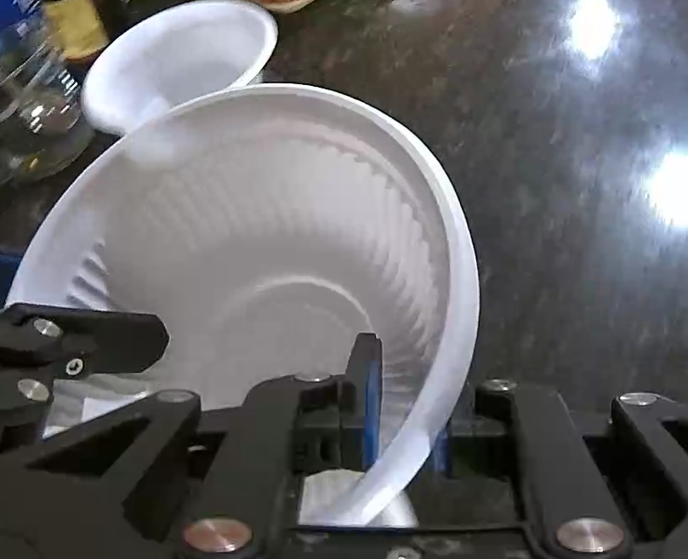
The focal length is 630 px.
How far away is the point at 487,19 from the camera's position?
447mm

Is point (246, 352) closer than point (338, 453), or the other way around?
point (338, 453)

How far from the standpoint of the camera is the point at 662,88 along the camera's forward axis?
1.237 feet

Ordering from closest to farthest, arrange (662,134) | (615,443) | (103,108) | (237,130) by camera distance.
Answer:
(615,443) < (237,130) < (662,134) < (103,108)

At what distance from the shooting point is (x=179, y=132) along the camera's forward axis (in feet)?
0.59

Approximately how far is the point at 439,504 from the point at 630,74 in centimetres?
31.2

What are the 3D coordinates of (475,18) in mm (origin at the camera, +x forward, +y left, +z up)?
(451, -100, 200)

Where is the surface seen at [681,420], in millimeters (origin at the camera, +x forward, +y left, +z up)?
(78, -46, -21)

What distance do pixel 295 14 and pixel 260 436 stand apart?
0.48 meters

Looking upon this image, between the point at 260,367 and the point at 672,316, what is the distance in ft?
0.70

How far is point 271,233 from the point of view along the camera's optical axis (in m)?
0.19

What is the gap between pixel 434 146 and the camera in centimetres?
38.3

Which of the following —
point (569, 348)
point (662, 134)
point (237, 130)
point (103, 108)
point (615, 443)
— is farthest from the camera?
point (103, 108)

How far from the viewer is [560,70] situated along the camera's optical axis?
402mm

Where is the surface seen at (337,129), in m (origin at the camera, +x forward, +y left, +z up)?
(0.165, 0.002, 0.039)

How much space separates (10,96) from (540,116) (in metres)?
0.39

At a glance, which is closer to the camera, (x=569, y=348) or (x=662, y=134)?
(x=569, y=348)

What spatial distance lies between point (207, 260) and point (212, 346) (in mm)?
27

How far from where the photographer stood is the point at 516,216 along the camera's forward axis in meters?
0.34

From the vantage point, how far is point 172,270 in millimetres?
192

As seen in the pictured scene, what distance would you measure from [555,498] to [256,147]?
0.458 feet

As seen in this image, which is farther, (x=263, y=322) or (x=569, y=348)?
(x=569, y=348)

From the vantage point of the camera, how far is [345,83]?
0.43 meters
